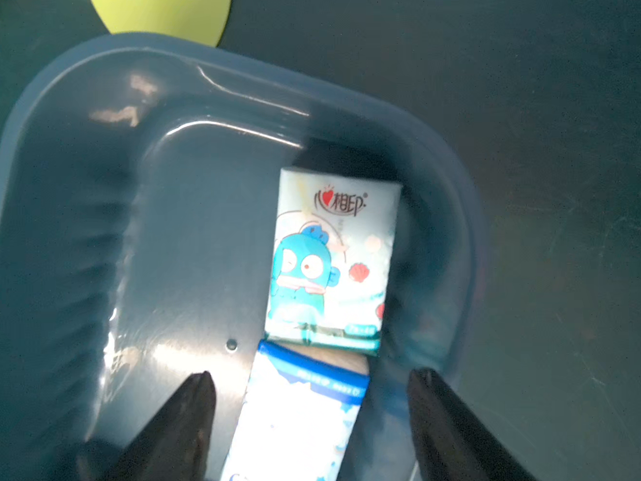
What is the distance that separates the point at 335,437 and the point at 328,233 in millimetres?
88

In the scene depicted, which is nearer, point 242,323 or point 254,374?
point 254,374

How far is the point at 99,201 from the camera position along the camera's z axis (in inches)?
5.54

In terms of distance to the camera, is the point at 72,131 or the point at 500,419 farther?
the point at 500,419

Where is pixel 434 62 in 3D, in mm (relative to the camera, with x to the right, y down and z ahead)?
(55, -82, 156)

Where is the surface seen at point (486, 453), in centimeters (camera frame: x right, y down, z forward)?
(3.3, 3.9, 7.0)

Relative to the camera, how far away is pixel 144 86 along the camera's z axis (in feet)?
0.395

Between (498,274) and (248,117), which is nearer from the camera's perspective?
(248,117)

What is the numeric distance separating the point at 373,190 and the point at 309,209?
0.087 feet

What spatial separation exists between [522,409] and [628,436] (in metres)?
0.055

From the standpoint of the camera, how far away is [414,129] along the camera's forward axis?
0.106m

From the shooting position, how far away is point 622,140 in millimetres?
162

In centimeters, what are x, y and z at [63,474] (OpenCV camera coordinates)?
(-12.4, 10.4, 16.0)

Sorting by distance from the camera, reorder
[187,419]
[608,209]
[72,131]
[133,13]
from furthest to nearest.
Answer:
[608,209]
[133,13]
[72,131]
[187,419]

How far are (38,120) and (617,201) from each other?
0.817ft

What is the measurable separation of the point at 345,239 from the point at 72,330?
12.9cm

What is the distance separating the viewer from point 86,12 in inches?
5.95

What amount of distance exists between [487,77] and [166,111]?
15.6 centimetres

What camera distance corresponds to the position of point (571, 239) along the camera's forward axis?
0.559 ft

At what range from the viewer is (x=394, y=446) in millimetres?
149

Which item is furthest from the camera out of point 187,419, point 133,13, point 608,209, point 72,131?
point 608,209

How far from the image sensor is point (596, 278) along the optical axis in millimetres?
174

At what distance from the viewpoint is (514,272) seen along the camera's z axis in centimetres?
17.3
